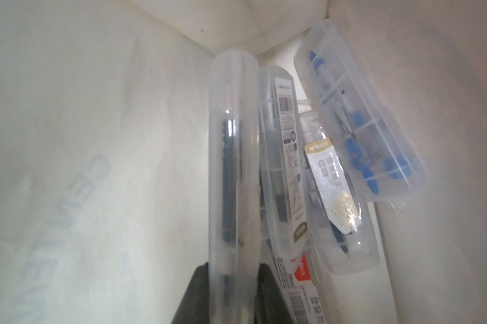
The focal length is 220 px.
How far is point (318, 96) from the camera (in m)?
0.17
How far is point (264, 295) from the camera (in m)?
0.07
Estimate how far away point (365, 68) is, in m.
0.14
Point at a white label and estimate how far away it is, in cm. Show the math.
Pixel: (326, 167)
Edge pixels: (317, 141), (349, 232)
Size in the image = sqrt((349 - 317)**2 + (232 - 141)**2) = 96 px
Real size ~ 7.1 cm
Depth = focal length * real size / size in the image = 220 * 7.1 / 96 = 16.3 cm
